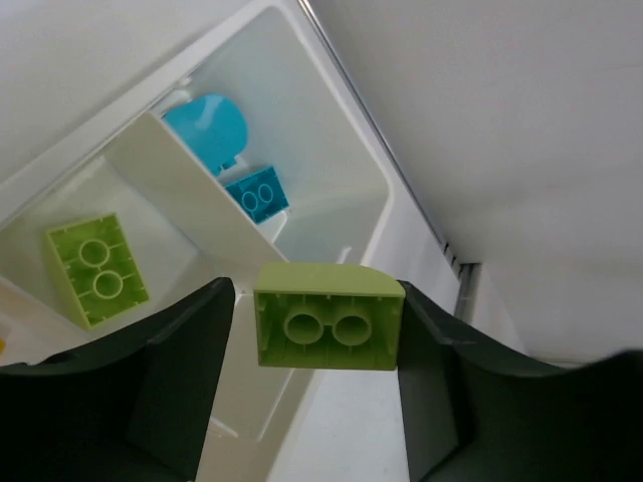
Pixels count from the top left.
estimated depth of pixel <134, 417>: 7.7 cm
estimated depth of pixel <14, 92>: 18.8 cm
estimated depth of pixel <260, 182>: 26.6 cm
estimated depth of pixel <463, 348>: 8.1 cm
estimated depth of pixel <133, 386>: 7.7 cm
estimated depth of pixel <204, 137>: 22.3 cm
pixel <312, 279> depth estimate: 12.8 cm
